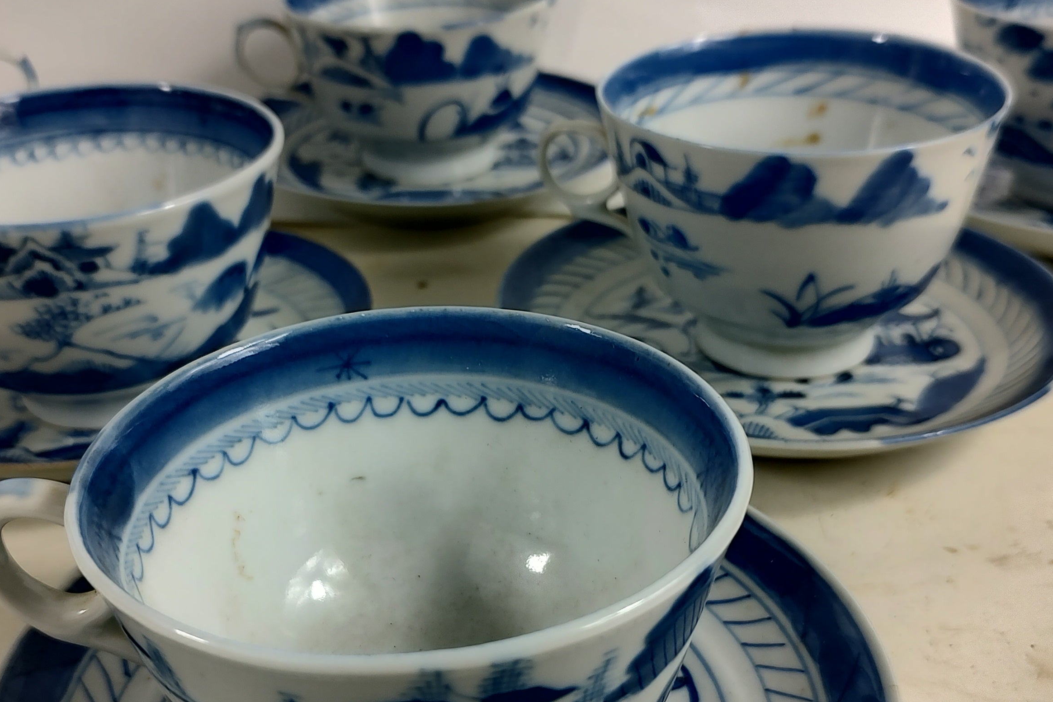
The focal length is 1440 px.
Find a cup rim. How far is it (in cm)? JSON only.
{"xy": [445, 653], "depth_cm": 17.8}
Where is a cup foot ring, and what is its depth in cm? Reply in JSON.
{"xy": [785, 357], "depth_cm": 33.3}
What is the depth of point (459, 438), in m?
0.262
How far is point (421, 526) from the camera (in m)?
0.269
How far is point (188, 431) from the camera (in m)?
0.239
